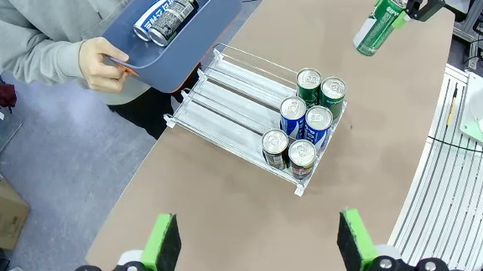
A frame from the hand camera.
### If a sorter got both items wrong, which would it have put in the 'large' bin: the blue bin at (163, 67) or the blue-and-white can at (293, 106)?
the blue-and-white can

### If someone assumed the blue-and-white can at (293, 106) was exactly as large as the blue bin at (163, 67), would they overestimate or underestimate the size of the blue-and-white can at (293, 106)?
overestimate

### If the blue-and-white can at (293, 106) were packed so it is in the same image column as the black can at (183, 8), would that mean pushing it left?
yes

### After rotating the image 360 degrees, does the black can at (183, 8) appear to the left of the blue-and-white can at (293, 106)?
yes

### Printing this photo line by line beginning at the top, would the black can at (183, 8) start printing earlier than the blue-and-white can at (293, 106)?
yes

